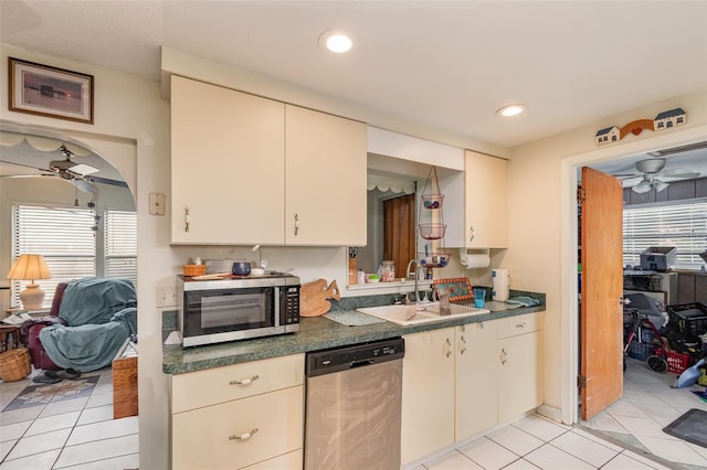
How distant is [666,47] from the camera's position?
154 centimetres

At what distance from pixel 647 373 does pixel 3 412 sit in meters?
6.33

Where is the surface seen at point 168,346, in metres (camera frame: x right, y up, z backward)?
(-0.88, -0.53, -1.56)

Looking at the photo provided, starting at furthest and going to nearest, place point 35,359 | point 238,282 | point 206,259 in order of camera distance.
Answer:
point 35,359
point 206,259
point 238,282

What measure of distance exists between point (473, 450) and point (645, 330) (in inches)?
138

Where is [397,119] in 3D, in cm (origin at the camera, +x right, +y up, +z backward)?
(31, 83, -235)

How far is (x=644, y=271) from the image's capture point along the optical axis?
4715mm

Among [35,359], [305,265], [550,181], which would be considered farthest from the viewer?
[35,359]

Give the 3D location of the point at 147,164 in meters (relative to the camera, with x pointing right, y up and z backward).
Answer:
(-1.15, 0.39, -1.83)

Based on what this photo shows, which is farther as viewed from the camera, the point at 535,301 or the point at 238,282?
the point at 535,301

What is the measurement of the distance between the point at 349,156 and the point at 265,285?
0.98 metres

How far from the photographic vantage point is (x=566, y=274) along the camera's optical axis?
2572 millimetres

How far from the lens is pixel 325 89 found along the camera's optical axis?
196cm

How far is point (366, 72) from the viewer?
1.76 metres

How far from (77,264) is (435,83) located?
5364 mm

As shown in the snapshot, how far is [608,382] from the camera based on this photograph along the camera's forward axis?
9.24ft

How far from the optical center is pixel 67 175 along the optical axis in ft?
9.26

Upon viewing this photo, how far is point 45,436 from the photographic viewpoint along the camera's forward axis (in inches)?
97.4

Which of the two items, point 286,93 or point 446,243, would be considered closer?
point 286,93

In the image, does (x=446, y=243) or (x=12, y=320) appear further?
(x=12, y=320)

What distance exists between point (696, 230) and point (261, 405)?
6.02m

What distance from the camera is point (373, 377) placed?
1767 millimetres

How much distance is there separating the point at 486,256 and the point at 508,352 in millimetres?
898
